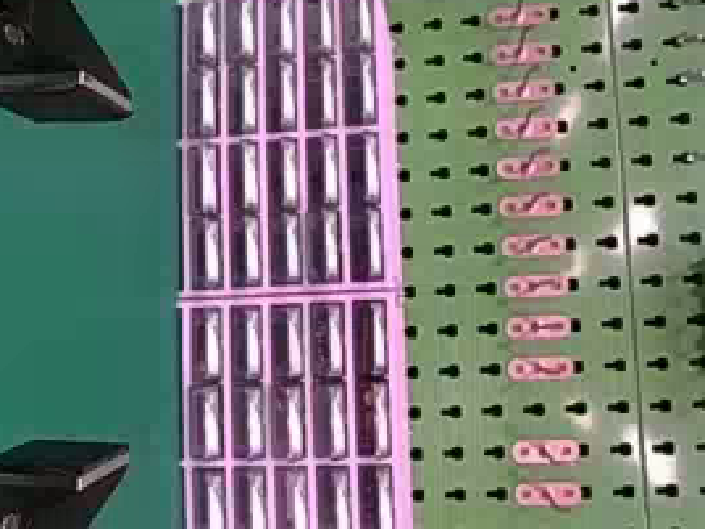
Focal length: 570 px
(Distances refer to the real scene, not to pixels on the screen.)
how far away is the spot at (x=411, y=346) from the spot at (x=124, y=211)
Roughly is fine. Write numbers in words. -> Fourteen inches.
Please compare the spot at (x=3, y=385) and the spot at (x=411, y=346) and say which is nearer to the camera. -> The spot at (x=3, y=385).
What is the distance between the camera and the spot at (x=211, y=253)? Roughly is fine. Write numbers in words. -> Twenty-three inches.
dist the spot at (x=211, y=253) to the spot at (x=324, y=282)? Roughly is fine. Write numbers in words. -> Five inches.
